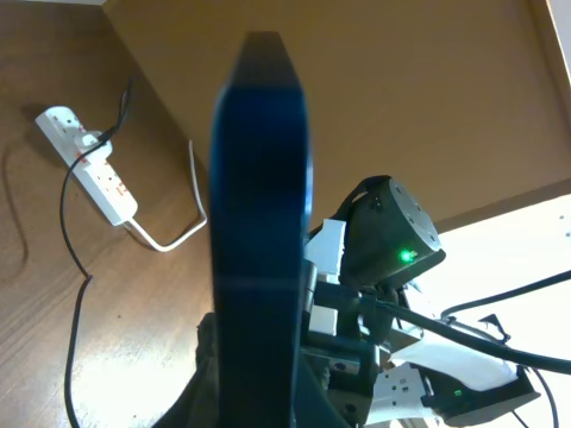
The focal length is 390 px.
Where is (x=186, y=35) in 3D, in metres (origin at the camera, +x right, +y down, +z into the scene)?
(-0.224, -0.403, 0.854)

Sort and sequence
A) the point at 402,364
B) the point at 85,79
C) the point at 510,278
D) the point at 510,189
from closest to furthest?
the point at 402,364 → the point at 85,79 → the point at 510,189 → the point at 510,278

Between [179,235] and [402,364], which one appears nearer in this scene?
[402,364]

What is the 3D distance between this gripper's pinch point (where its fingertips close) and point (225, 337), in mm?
39

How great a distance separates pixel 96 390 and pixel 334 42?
75.0cm

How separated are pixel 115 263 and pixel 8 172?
0.197 metres

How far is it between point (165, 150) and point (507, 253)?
2682 mm

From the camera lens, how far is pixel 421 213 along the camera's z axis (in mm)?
268

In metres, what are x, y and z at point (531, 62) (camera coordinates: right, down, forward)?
(0.478, -0.296, 0.777)

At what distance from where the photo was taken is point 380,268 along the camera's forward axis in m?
0.255

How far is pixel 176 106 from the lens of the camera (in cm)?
93.8

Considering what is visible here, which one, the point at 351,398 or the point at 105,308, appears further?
the point at 105,308

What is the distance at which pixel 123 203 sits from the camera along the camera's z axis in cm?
62.8

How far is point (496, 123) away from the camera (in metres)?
0.841

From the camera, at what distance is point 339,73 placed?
833mm

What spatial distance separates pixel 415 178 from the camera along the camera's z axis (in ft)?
3.031

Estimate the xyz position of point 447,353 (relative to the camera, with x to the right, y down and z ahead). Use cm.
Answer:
(14.8, 12.8, 36.1)

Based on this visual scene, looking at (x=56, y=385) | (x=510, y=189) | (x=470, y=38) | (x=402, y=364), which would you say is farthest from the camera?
(x=510, y=189)

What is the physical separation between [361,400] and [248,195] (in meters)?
0.210

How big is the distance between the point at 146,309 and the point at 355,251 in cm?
46.6

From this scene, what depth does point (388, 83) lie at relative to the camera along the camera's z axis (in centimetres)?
83.1

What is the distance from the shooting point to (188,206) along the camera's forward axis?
33.79 inches

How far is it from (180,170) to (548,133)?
2.629 ft

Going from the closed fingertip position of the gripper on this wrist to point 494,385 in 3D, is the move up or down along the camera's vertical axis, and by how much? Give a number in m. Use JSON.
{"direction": "down", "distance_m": 0.148}

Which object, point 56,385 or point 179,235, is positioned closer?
point 56,385

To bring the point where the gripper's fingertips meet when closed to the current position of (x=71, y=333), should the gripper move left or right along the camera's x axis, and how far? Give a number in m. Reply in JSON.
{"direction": "left", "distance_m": 0.268}

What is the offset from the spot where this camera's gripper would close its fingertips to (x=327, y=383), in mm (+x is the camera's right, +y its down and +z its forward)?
(30, 62, 124)
